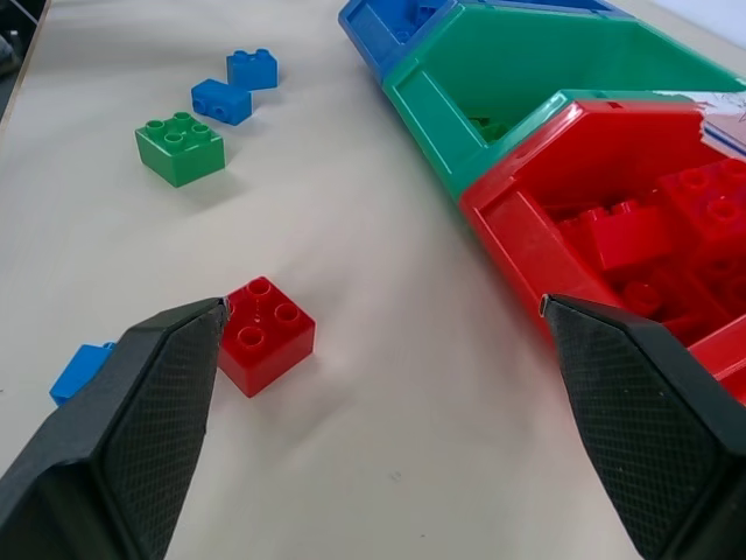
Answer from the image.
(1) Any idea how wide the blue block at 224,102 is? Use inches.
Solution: Roughly 0.9 in.
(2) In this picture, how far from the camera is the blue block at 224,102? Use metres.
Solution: Roughly 0.274 m.
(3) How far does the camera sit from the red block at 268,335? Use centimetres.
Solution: Roughly 16.1 cm.
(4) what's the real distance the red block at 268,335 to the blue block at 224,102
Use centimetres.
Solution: Roughly 17.6 cm.
